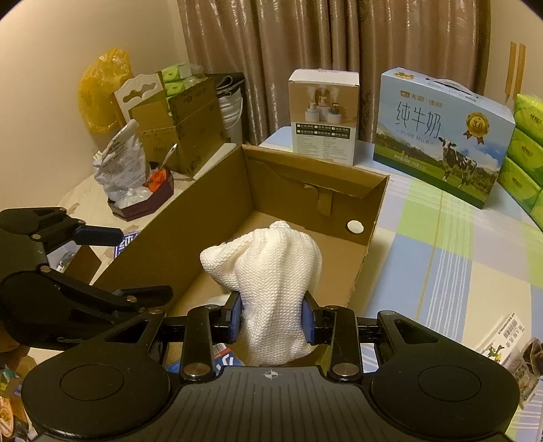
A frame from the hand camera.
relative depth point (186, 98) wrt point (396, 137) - 52.6 cm
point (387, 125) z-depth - 44.3 cm
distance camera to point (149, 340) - 6.7 cm
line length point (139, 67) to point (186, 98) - 78.7 cm
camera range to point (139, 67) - 126.7 cm
